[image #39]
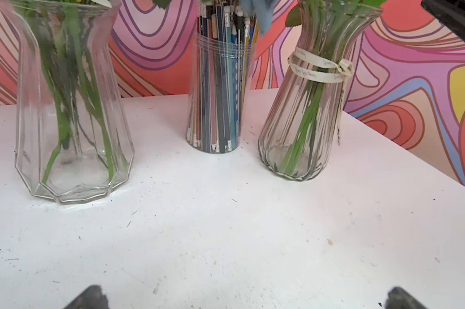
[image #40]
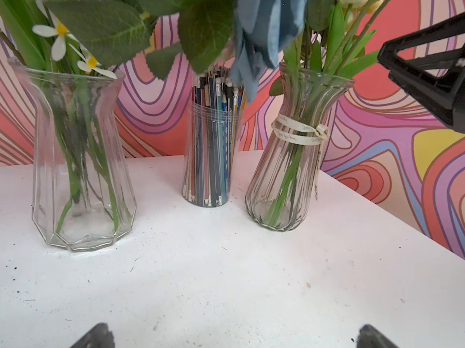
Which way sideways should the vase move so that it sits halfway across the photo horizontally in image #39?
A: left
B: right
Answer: B
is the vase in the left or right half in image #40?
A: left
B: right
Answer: A
